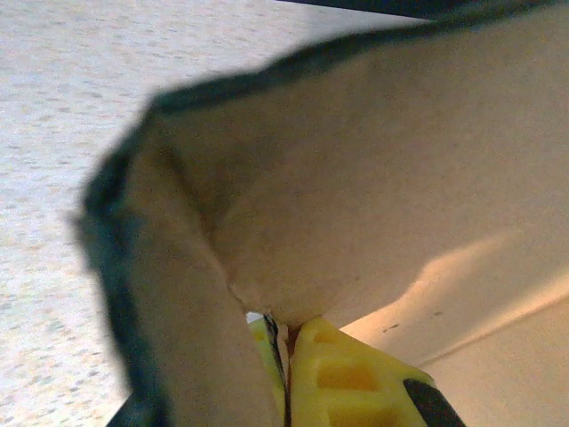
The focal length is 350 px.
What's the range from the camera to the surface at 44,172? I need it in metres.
0.252m
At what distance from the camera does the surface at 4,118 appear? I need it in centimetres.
25.9cm
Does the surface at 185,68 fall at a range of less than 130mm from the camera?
no
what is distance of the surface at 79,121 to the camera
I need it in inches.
10.7in
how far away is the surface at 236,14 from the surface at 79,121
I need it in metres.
0.196m
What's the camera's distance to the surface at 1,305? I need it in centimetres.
21.5cm
